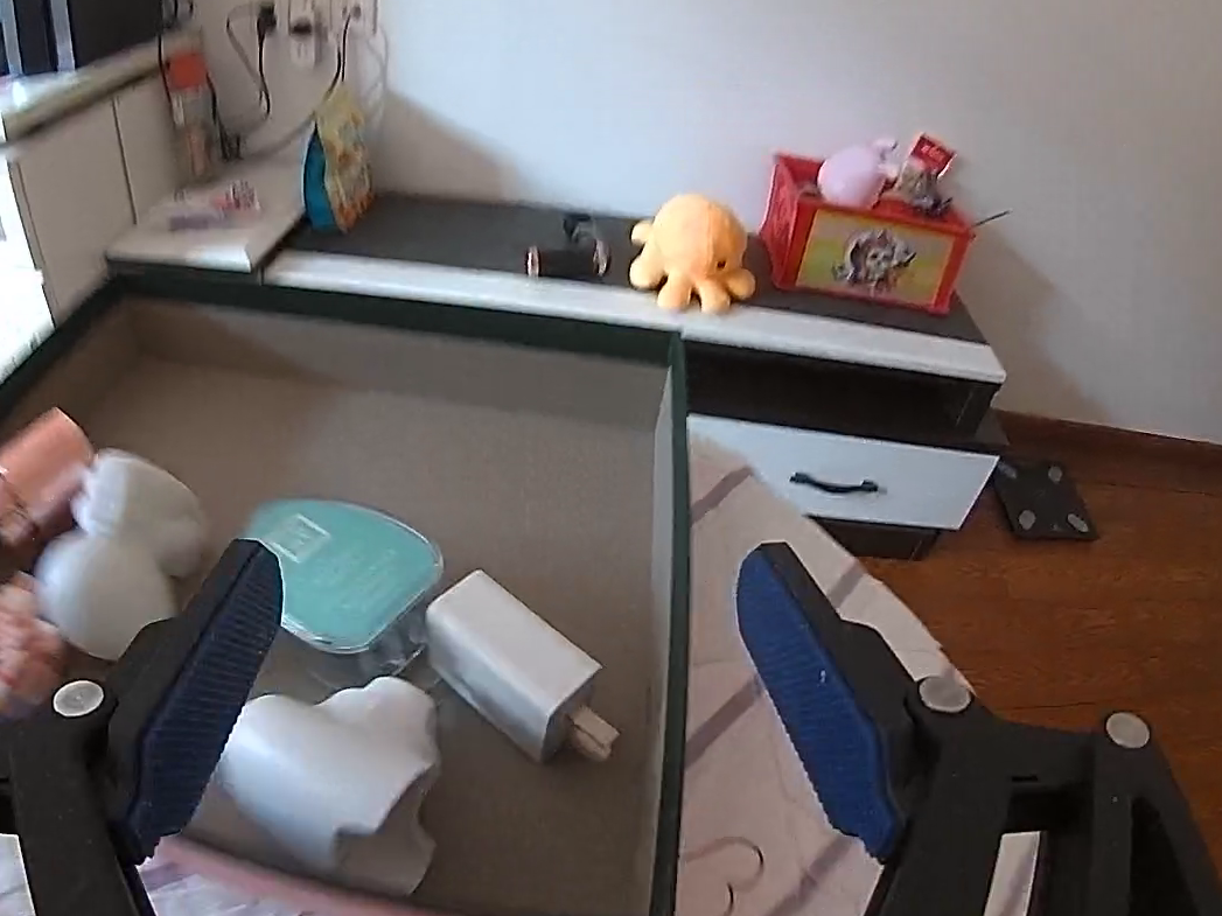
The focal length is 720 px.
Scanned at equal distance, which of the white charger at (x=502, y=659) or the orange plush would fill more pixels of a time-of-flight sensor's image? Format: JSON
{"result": "the orange plush"}
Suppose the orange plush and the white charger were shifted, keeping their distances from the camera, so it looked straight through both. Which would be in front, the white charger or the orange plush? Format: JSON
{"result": "the white charger"}
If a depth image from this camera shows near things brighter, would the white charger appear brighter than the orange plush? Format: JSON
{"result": "yes"}
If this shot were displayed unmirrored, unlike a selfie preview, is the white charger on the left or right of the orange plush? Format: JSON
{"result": "left"}
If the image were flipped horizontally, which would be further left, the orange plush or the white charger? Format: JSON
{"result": "the orange plush"}
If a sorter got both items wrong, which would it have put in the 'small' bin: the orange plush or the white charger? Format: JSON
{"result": "the orange plush"}
